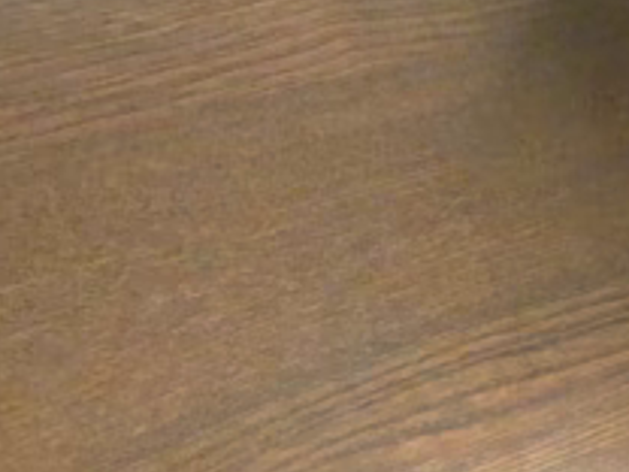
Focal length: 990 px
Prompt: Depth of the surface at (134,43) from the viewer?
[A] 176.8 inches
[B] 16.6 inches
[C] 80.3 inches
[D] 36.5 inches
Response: [B] 16.6 inches

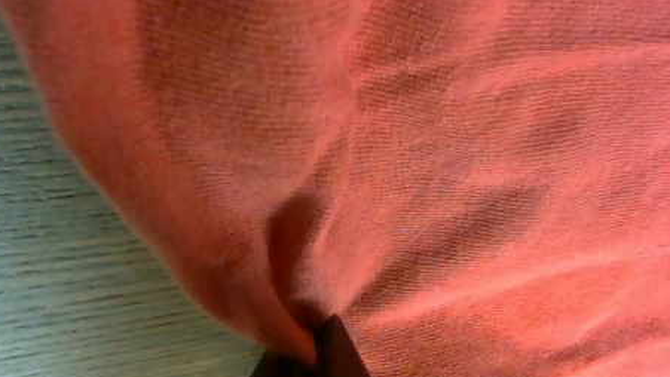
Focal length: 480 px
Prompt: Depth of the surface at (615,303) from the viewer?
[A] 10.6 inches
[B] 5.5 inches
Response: [B] 5.5 inches

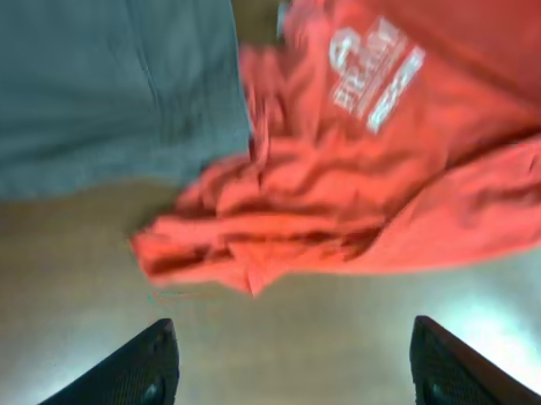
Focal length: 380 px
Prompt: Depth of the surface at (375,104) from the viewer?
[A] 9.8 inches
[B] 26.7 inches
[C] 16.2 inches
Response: [C] 16.2 inches

